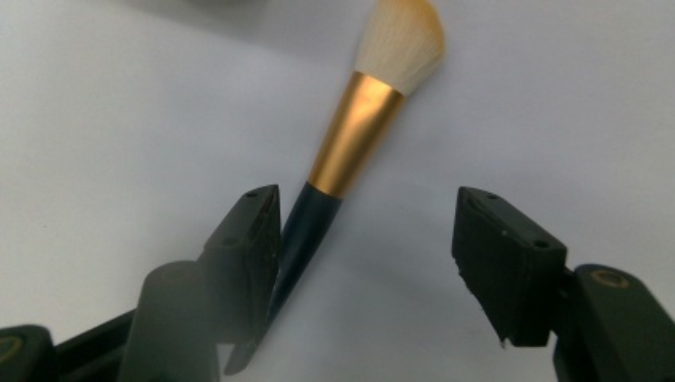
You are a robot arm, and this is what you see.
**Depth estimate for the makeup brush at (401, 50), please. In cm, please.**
About 12.3cm from the camera.

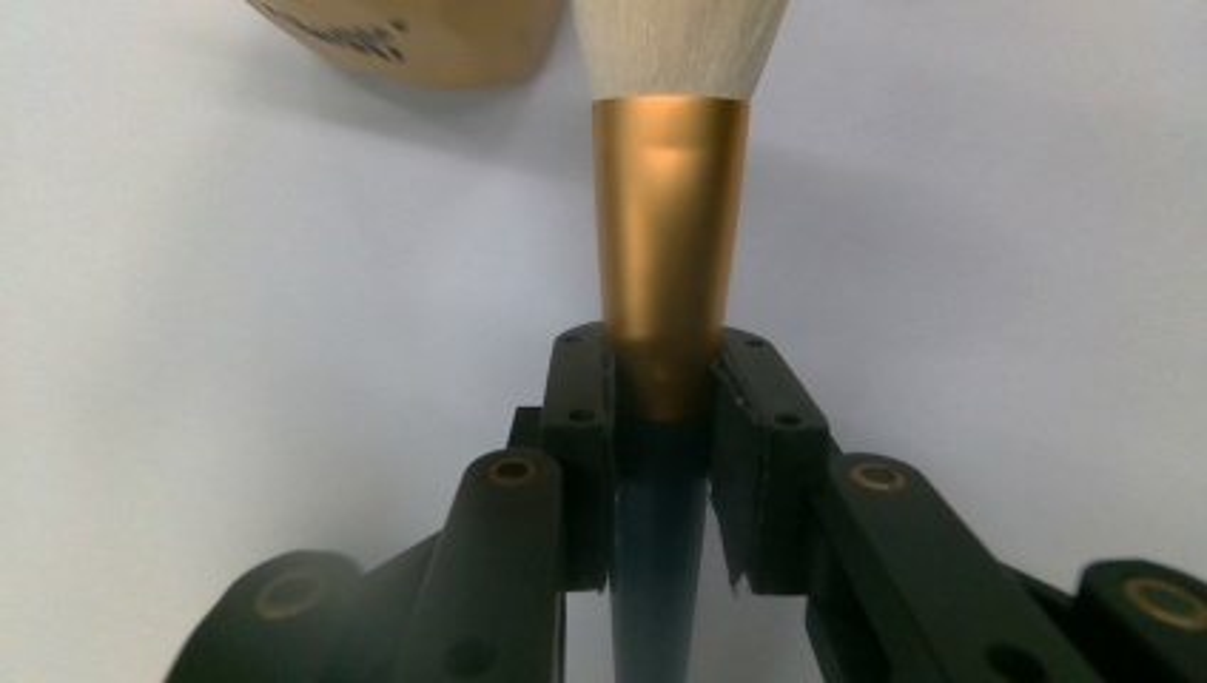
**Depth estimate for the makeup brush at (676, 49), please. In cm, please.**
About 6.8cm from the camera.

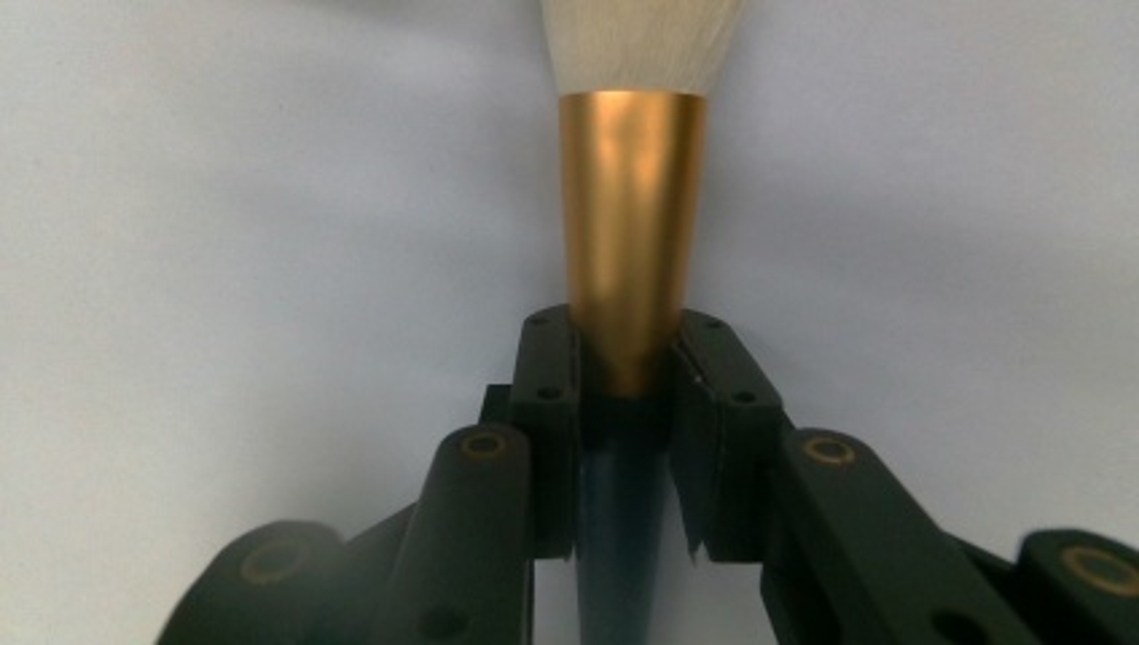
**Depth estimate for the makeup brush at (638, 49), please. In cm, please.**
About 6.9cm from the camera.

